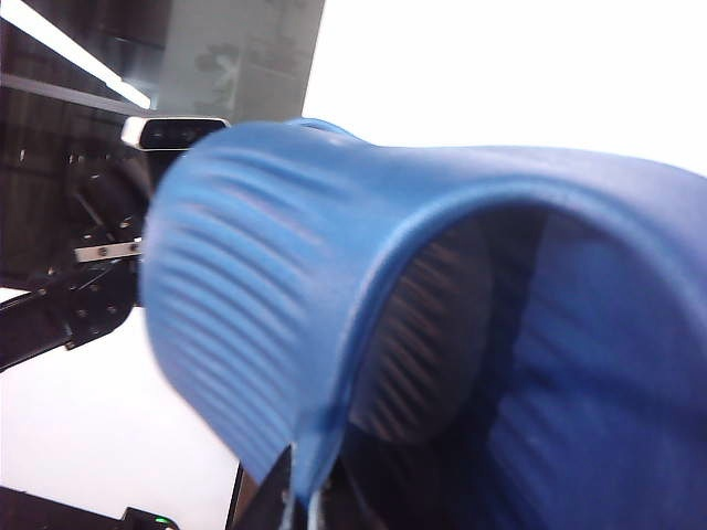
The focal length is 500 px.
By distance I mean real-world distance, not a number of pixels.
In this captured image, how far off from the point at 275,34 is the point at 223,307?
117.78 inches

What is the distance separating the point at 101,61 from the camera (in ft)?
8.71

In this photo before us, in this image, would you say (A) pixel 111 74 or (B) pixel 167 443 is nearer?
(B) pixel 167 443

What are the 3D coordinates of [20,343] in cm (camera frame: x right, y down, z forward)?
(-28.5, 6.8, 42.3)

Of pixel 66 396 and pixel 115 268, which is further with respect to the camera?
pixel 66 396

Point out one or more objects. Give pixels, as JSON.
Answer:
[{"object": "ribbed slipper", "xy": [331, 275]}]

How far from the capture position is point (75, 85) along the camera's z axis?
268.2cm

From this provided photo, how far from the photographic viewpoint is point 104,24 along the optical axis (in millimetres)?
2618

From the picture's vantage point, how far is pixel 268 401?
0.357 ft

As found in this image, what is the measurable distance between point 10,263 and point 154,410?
240.2 cm

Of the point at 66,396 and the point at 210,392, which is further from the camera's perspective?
the point at 66,396

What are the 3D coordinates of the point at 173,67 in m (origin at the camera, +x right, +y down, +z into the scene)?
(-1.001, -1.054, 2.720)

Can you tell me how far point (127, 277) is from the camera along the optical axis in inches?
17.02

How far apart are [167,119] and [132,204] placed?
0.10m

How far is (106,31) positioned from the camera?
2626mm

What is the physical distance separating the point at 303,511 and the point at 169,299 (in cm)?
7.6

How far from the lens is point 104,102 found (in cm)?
274.7

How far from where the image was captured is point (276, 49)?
2.81m
